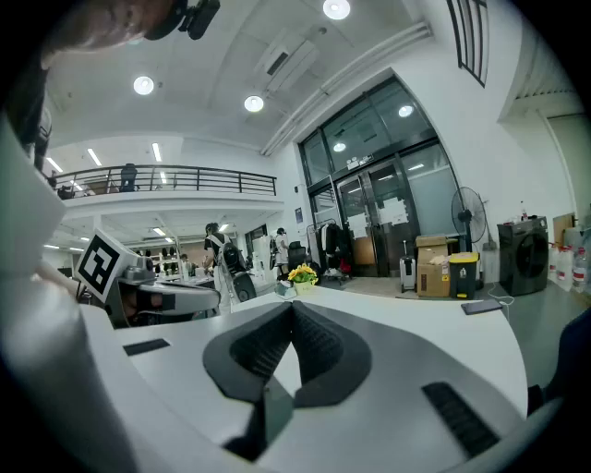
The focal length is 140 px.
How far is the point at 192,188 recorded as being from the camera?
3289 millimetres

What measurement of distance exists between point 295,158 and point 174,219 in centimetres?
440.0

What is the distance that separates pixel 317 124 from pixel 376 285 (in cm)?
466.6

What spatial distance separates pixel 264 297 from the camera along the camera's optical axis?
3.029 feet

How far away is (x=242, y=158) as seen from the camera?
14.409 feet

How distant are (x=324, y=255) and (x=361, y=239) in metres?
1.228

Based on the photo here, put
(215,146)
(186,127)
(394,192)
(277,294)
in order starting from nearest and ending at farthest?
(277,294) < (394,192) < (186,127) < (215,146)

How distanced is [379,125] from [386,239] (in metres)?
2.676

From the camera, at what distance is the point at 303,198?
4128 mm

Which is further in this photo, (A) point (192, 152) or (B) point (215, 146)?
(B) point (215, 146)

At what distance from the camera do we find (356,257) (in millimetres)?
3236

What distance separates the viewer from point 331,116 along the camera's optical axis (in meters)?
3.370

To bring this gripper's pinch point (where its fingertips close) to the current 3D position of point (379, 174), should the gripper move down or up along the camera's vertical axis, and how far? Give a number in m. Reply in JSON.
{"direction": "up", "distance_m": 1.358}

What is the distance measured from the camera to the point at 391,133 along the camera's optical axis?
233.3cm

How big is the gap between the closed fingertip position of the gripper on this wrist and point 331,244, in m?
3.108

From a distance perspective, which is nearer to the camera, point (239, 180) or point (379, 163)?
point (379, 163)

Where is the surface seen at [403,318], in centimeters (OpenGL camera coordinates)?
(39.8, -31.3, -39.4)

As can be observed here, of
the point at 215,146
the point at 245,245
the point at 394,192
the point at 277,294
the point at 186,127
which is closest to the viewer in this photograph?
the point at 277,294

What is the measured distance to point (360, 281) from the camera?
2.894 meters

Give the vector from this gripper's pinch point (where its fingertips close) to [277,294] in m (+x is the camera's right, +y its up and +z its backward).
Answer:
(-0.113, -0.350, -0.775)

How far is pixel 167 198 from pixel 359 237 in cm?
473.1

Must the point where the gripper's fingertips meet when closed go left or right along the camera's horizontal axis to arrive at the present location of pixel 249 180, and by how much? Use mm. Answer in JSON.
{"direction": "left", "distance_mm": 1553}

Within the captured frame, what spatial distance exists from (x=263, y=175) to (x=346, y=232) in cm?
347.3

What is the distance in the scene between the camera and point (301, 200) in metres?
4.146

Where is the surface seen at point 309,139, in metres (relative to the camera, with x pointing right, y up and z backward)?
(0.485, 3.231, -4.220)

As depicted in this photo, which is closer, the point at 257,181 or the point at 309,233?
the point at 309,233

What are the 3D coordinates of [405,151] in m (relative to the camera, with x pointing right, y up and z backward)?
(2.220, 1.666, -2.130)
